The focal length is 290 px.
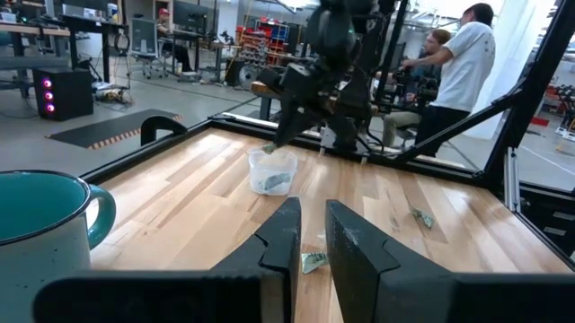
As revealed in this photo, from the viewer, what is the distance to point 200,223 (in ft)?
1.30

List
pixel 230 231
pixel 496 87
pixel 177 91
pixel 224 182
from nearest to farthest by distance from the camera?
pixel 230 231 < pixel 224 182 < pixel 496 87 < pixel 177 91

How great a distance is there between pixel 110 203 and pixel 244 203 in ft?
0.65

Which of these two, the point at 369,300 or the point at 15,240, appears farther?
the point at 15,240

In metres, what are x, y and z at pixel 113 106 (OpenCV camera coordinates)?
(-2.194, -0.725, 3.592)

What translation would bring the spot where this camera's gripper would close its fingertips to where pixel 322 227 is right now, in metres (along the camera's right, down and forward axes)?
(0.038, 0.076, 0.328)

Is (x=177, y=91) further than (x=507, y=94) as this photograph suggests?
Yes

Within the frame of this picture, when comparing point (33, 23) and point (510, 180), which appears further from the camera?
point (33, 23)

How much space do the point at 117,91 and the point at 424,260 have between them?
4.23 meters

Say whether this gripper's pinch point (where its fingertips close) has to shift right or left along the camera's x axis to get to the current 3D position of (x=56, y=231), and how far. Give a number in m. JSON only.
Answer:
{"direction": "left", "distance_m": 0.184}

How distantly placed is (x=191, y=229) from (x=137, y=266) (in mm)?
85

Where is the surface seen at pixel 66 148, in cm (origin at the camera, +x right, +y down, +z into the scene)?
(-183.7, -13.1, 236.1)

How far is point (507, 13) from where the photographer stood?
11.541ft

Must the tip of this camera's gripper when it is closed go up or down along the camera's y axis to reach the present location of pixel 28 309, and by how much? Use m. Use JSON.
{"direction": "down", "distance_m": 0.090}

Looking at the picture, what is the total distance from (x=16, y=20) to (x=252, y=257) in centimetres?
431.2

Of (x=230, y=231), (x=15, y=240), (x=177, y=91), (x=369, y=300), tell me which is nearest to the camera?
(x=369, y=300)

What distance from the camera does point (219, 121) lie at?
80.5 centimetres

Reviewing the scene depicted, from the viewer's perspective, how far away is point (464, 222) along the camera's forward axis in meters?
0.53

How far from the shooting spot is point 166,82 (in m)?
5.28

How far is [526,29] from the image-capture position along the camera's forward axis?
135.06 inches

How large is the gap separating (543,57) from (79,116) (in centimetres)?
374.0

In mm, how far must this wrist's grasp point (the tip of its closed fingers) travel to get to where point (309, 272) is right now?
260

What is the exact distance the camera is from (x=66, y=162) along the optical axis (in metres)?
2.15

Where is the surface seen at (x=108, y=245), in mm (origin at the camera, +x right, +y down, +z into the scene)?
(-208, 93, 330)

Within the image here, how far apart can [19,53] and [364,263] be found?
4482mm

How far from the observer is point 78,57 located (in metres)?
3.63

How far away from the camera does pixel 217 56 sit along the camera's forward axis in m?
4.96
